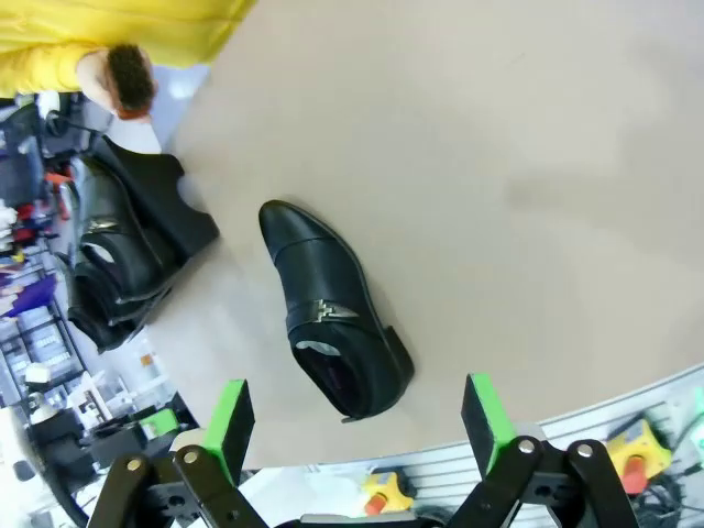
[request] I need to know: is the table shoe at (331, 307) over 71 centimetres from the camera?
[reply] No
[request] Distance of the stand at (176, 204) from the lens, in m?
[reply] 0.545 metres
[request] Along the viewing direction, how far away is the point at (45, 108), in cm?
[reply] 233.4 centimetres
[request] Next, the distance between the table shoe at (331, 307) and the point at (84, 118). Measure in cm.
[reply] 380.5 centimetres
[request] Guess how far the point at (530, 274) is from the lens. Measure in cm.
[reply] 34.5 centimetres
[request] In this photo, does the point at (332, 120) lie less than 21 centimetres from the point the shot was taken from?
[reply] No
